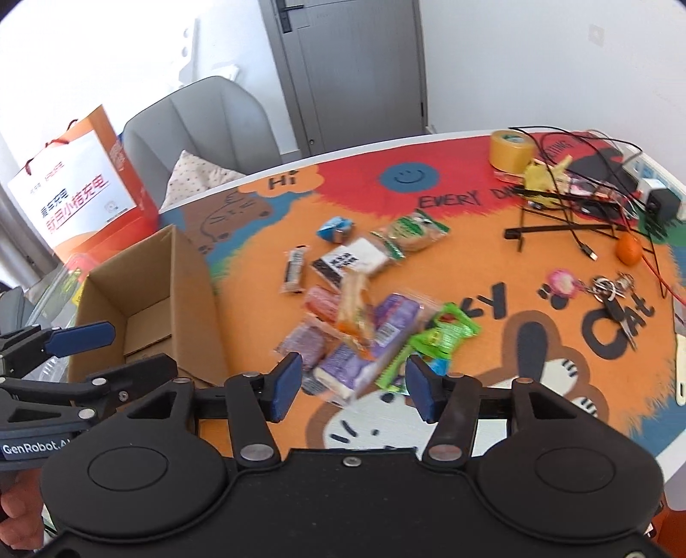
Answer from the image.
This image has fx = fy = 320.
Who is nearer to the camera, the grey chair near <202, 129> or the green packet near <446, 335>? Answer in a sentence. Answer: The green packet is in front.
Who is nearer to the camera, the tape roll near <512, 150> or pixel <474, 47>? Answer in a sentence. Answer: The tape roll near <512, 150> is in front.
Who is nearer to the camera, pixel <302, 37> or pixel <451, 388>? Answer in a sentence. Answer: Pixel <451, 388> is in front.
Who is nearer to the camera, pixel <614, 157> or pixel <544, 339>? Answer in a sentence. Answer: Pixel <544, 339> is in front.
Who is nearer to the camera, pixel <460, 43> or pixel <236, 92>? Answer in a sentence. Answer: Pixel <236, 92> is in front.
